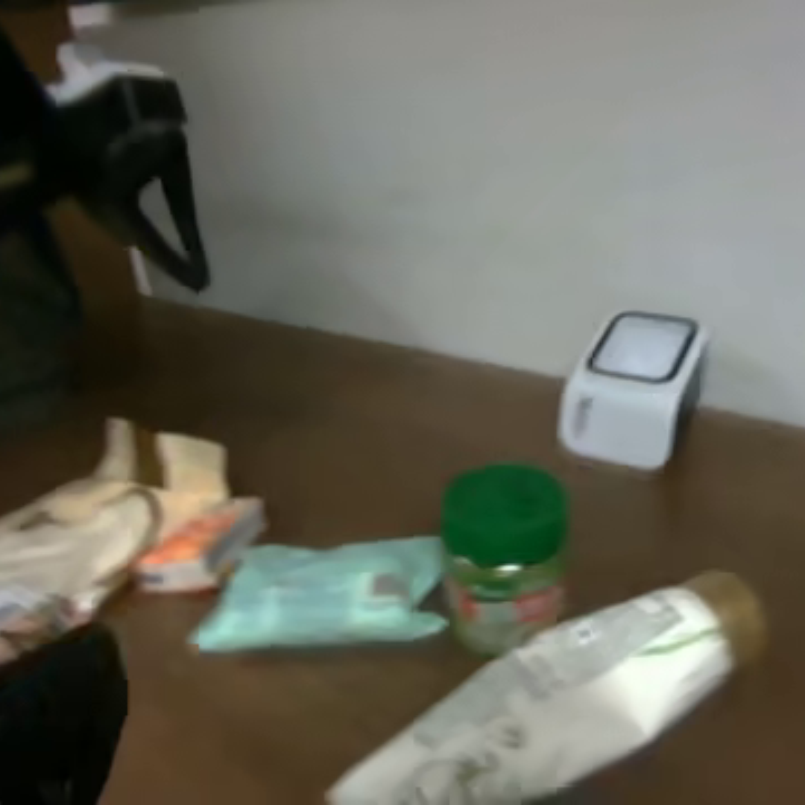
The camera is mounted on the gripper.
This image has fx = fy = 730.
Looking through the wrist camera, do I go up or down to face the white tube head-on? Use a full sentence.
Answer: Pointing the TCP at the white tube means moving it in the image down.
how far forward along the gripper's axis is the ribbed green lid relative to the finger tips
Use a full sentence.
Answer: Measured along the approach axis, the fingertips are short of the ribbed green lid by 9.2 inches.
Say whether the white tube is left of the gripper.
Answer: No.
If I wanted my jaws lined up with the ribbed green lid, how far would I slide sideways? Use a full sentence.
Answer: The left/right displacement of the ribbed green lid relative to the tool tip is 0.4 inches to the right.
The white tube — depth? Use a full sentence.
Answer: The depth at the white tube is 12.4 inches.
